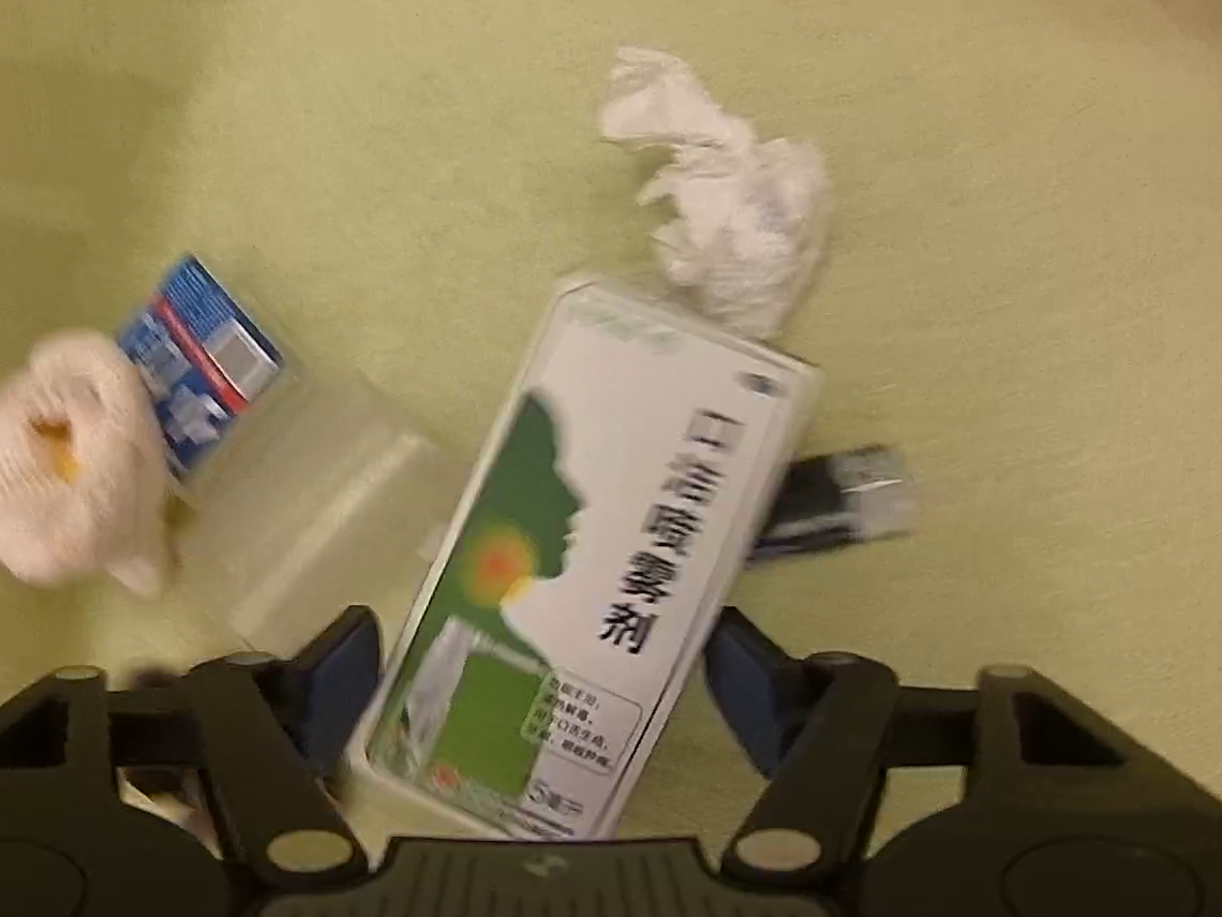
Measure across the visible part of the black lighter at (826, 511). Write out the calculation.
True size ≈ 2.3 cm
Opposite edges: (816, 455), (834, 550)
Size in pixels = √((834 − 816)² + (550 − 455)²) = 97 px
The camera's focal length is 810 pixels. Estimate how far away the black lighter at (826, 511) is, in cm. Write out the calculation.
Depth = focal length × true size / size in pixels = 810 × 2.3 / 97 = 19.2 cm
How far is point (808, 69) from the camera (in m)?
0.24
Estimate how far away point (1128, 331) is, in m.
0.18
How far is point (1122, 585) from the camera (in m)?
0.16
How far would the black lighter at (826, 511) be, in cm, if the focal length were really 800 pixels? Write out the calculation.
Depth = focal length × true size / size in pixels = 800 × 2.3 / 97 = 19.0 cm
